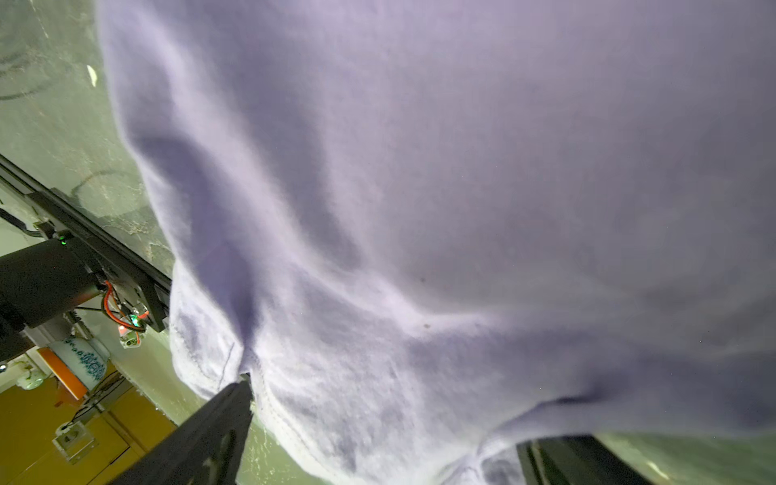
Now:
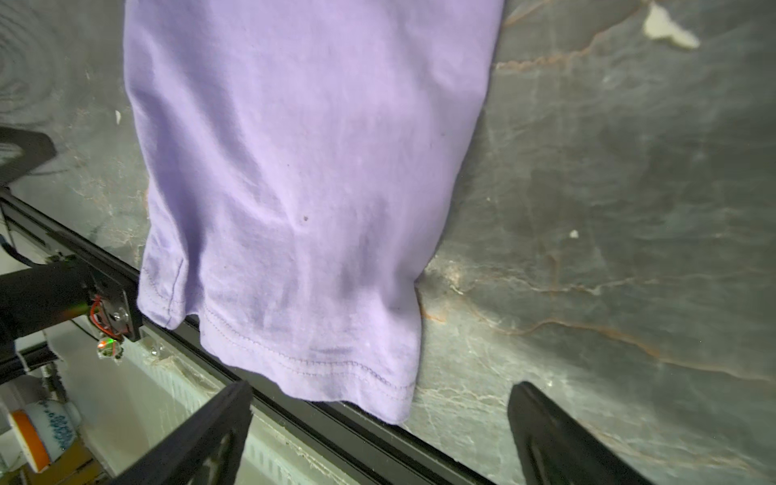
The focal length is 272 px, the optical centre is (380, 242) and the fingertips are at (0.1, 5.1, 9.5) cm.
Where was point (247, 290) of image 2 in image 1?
[331, 405]
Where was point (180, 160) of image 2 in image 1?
[225, 227]
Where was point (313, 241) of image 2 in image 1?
[434, 359]
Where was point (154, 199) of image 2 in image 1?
[189, 279]
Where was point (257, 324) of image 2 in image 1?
[347, 461]
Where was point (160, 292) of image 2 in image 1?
[206, 371]
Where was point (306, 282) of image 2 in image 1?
[414, 420]
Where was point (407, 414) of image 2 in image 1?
out of view
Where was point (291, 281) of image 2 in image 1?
[393, 410]
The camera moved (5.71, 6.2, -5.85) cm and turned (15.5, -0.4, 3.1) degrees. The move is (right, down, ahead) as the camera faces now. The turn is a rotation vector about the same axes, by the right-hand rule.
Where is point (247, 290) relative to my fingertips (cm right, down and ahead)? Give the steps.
Same point in image 1: (331, 405)
Lens distortion: small
Without the rotation = (331, 405) rotated by (-15.5, 0.4, -3.1) degrees = (335, 531)
Shift in y = 531 - 290 = 241 px
Pixels from centre = 531 - 242 = 289 px
Depth = (focal length * move down - pixels from centre * move ahead) / shift = (272 * 6.2 - 289 * (-5.85)) / 241 = (1686.4 - (-1690.65)) / 241 = 3377.05 / 241 = 14.0 cm
Right of the camera ~ -6.8 cm
Down from the camera ~ 2.3 cm
Offset = (right, down, depth) - fingertips = (-6.8, 2.3, 14.0) - (0.1, 5.1, 9.5) = (-6.9, -2.8, 4.5) cm
Is that point where the fingertips would close? no
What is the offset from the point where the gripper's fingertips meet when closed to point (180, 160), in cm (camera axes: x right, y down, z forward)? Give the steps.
Same point in image 1: (225, 227)
Lens distortion: small
Without the rotation = (225, 227) rotated by (-15.5, 0.4, -3.1) degrees = (225, 310)
Shift in y = 310 - 160 = 150 px
Pixels from centre = 310 - 242 = 68 px
Depth = (focal length * move down - pixels from centre * move ahead) / shift = (272 * 6.2 - 68 * (-5.85)) / 150 = (1686.4 - (-397.8)) / 150 = 2084.2 / 150 = 13.9 cm
Right of the camera ~ -10.2 cm
Down from the camera ~ -3.9 cm
Offset = (right, down, depth) - fingertips = (-10.2, -3.9, 13.9) - (0.1, 5.1, 9.5) = (-10.3, -9.0, 4.4) cm
Is that point where the fingertips would close? no
